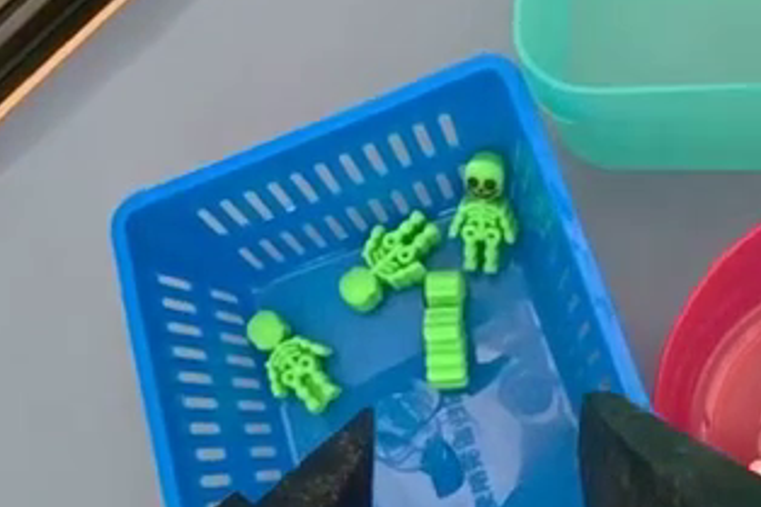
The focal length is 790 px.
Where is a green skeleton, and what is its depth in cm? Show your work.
Pixel: (294, 369)
Endpoints: (248, 336), (337, 394)
Size in pixels = sqrt((337 - 248)^2 + (394 - 336)^2) = 106 px
True size ≈ 3.3 cm
Distance = focal length * true size / size in pixels = 790 * 3.3 / 106 = 24.6 cm
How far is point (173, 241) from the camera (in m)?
0.22
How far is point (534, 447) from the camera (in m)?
0.22
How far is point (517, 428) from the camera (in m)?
0.23
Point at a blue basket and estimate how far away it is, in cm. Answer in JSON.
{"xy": [236, 238], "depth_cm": 22.9}
